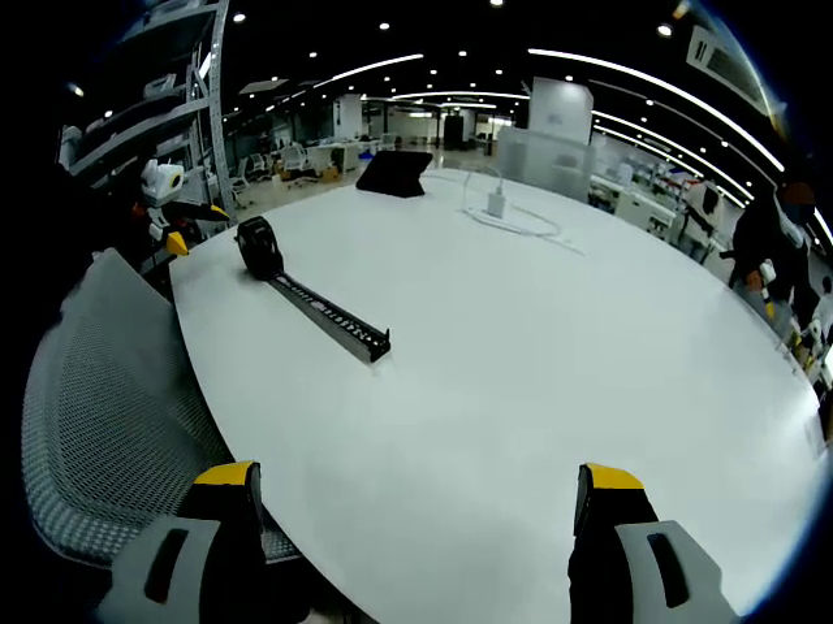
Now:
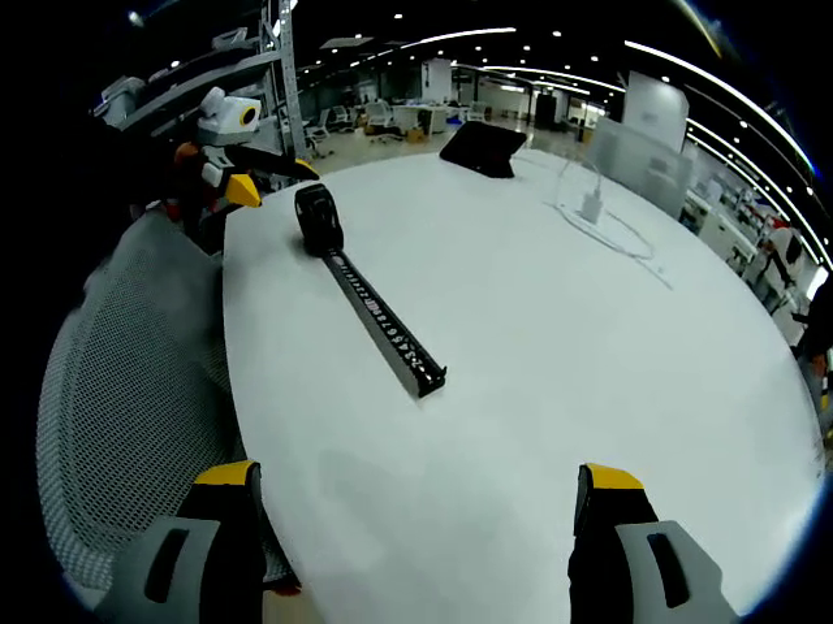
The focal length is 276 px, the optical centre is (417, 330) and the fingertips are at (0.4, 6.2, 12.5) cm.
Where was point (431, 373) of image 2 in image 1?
[377, 339]
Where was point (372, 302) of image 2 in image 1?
[318, 302]
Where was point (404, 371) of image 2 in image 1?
[355, 346]
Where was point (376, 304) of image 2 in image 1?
[321, 304]
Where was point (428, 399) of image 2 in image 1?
[380, 364]
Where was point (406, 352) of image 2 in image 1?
[354, 331]
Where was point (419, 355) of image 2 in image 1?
[364, 330]
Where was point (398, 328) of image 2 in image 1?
[343, 315]
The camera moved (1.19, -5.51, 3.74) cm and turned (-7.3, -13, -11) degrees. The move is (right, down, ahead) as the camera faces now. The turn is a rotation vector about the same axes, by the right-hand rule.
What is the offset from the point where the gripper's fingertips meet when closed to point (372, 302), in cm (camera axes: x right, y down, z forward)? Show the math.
Same point in image 1: (318, 302)
Lens distortion: small
With the camera's turn undone = (318, 302) rotated by (7.3, 13, 11) degrees = (393, 256)
Shift in y = 256 − 302 = -46 px
Pixels from centre = 256 − 330 = -74 px
Depth = (focal length × move down − pixels from centre × move ahead) / shift = (276 × (-5.51) − (-74) × 3.74) / (-46) = (-1520.76 − (-276.76)) / (-46) = -1244 / (-46) = 27.0 cm
Right of the camera = (x − centre x) × depth / focal length = (372 − 417) × 27.0 / 276 = -4.4 cm
Down from the camera = (y − centre y) × depth / focal length = (302 − 330) × 27.0 / 276 = -2.7 cm
From the fingertips = (right, down, depth) − fingertips = (-4.4, -2.7, 27.0) − (0.4, 6.2, 12.5) = (-4.8, -8.9, 14.5) cm
Between the fingers? no
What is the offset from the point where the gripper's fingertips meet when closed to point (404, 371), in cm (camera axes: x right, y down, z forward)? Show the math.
Same point in image 1: (355, 346)
Lens distortion: small
With the camera's turn undone = (355, 346) rotated by (7.3, 13, 11) degrees = (420, 305)
Shift in y = 305 − 371 = -66 px
Pixels from centre = 305 − 330 = -25 px
Depth = (focal length × move down − pixels from centre × move ahead) / shift = (276 × (-5.51) − (-25) × 3.74) / (-66) = (-1520.76 − (-93.5)) / (-66) = -1427.26 / (-66) = 21.6 cm
Right of the camera = (x − centre x) × depth / focal length = (404 − 417) × 21.6 / 276 = -1.0 cm
Down from the camera = (y − centre y) × depth / focal length = (371 − 330) × 21.6 / 276 = 3.2 cm
From the fingertips = (right, down, depth) − fingertips = (-1.0, 3.2, 21.6) − (0.4, 6.2, 12.5) = (-1.4, -3.0, 9.1) cm
Between the fingers? no
